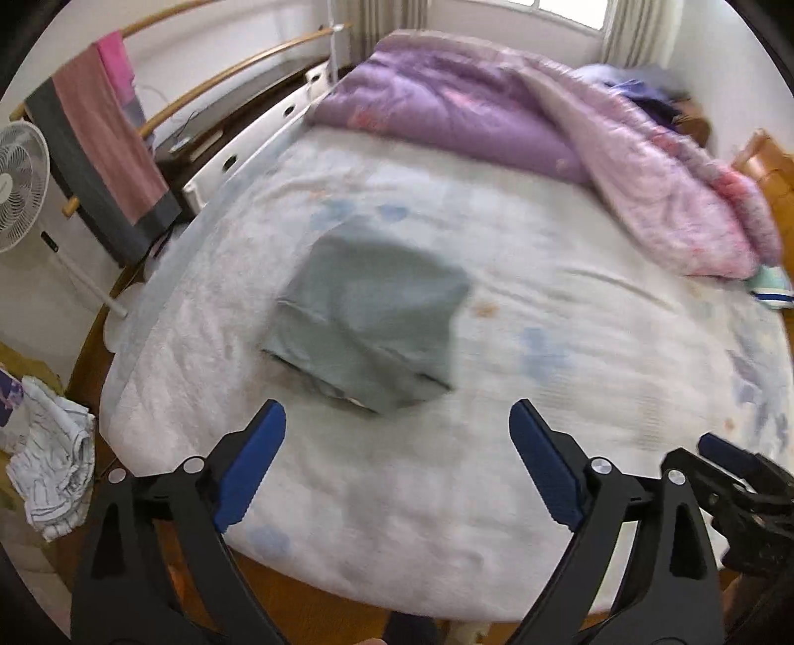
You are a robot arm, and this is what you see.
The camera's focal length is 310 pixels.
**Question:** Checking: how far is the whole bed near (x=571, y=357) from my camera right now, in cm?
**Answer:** 40.4 cm

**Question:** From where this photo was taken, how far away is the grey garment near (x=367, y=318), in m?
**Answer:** 0.365 m

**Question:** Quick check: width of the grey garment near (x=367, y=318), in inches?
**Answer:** 9.3 in

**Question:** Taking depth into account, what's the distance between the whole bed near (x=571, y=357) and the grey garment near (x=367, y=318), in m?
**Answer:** 0.305 m

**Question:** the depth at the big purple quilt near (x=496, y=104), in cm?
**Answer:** 64.7 cm

